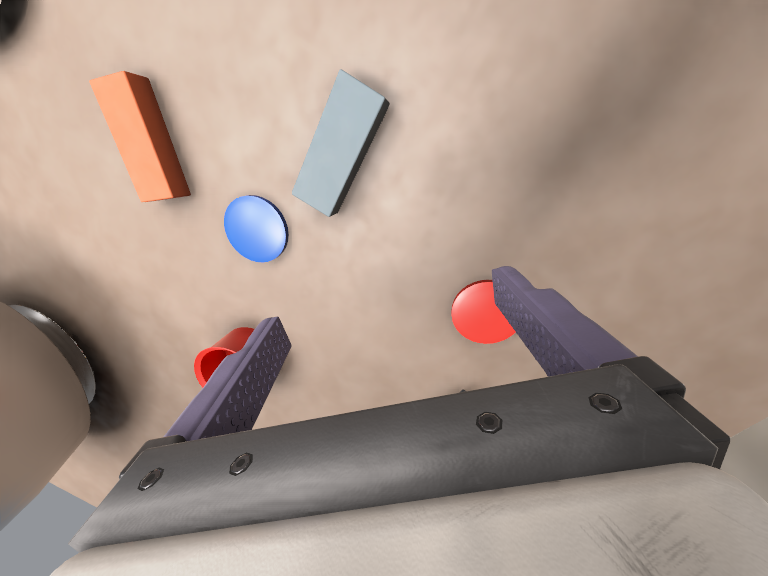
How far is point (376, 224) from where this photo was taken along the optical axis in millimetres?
350

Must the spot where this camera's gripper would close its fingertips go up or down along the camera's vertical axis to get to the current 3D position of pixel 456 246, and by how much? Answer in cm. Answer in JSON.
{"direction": "up", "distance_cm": 6.0}

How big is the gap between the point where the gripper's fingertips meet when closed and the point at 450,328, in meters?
0.253

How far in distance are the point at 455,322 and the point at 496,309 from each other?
5.2 centimetres

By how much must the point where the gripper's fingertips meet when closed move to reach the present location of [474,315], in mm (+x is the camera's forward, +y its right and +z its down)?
(210, 112, 23)

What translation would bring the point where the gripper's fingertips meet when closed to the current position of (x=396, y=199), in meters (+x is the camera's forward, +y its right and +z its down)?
(0.182, 0.014, -0.113)

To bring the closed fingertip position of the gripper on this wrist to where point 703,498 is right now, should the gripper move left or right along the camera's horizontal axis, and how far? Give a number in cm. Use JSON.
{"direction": "right", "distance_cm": 4.0}

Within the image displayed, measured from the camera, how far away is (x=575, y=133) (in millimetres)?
280

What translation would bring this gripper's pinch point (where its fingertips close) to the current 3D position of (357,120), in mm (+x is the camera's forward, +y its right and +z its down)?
(131, -27, -174)

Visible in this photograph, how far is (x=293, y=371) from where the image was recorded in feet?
1.536

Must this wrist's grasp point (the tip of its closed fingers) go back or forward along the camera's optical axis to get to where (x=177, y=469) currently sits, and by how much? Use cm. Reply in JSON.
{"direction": "back", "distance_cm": 9.0}

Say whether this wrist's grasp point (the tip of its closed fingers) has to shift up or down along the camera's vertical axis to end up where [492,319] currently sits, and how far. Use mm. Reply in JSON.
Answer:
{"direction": "down", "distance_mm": 28}

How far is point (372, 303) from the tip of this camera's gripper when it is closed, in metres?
0.242

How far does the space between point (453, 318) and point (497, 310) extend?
0.054m

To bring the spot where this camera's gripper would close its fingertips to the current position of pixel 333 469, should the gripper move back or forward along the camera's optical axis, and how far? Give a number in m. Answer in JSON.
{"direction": "back", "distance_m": 0.099}

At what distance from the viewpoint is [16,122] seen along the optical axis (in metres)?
0.386

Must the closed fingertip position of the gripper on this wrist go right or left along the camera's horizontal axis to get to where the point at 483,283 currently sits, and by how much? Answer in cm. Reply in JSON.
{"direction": "right", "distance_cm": 11.8}

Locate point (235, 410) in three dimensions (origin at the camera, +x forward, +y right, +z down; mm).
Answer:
(105, -54, 44)

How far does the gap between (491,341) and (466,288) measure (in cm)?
8.0

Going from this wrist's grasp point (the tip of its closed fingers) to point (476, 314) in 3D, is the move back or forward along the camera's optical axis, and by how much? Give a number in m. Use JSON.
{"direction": "forward", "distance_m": 0.209}
